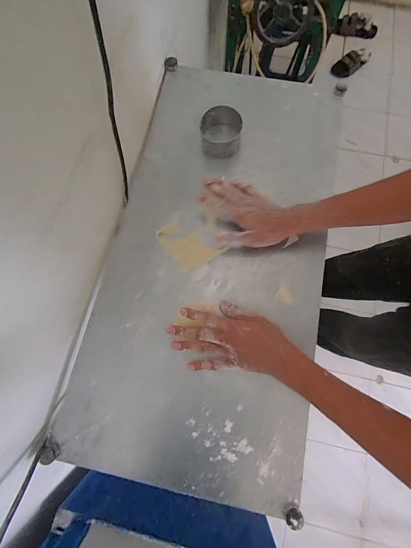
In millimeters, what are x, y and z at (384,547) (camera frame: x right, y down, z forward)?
(695, 1064, 954)

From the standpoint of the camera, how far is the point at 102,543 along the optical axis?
1.265ft

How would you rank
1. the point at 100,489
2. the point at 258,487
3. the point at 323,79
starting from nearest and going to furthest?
the point at 258,487 → the point at 100,489 → the point at 323,79

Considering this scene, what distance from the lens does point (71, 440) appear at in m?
0.375

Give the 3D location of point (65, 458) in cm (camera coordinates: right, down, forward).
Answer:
(-21.0, 27.7, 36.8)

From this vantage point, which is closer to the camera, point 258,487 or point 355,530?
point 258,487

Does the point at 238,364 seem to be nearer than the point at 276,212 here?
Yes

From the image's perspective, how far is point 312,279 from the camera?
435mm

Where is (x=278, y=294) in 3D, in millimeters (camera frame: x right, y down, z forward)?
(129, 36, 435)

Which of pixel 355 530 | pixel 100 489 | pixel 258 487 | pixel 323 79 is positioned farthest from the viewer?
pixel 323 79

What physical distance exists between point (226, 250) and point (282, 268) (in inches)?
4.22

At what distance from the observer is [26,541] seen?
37.2 centimetres

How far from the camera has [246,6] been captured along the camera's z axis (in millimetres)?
732

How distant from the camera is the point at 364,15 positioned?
1.485 metres

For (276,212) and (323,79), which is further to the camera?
(323,79)

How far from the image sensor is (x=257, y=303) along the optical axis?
432mm

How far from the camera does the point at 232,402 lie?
394mm

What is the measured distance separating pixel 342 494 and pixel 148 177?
1366 mm

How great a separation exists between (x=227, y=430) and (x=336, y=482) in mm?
996

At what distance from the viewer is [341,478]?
99.9cm

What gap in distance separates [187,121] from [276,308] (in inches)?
16.86

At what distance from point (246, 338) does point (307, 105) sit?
517 millimetres

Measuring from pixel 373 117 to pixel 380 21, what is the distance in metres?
0.656
